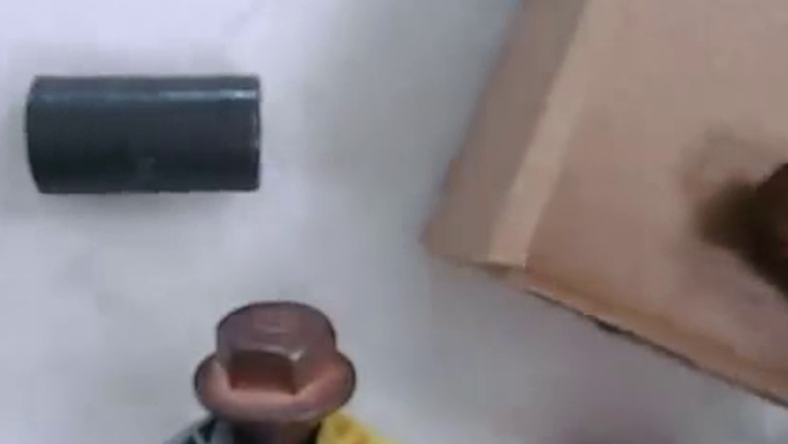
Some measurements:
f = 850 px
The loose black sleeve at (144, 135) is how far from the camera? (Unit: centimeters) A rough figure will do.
13 cm
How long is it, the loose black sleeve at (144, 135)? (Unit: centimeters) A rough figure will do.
3 cm
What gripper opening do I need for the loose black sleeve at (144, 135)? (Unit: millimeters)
18 mm
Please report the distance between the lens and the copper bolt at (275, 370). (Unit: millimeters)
113 mm
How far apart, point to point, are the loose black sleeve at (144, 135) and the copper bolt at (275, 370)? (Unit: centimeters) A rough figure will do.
4 cm
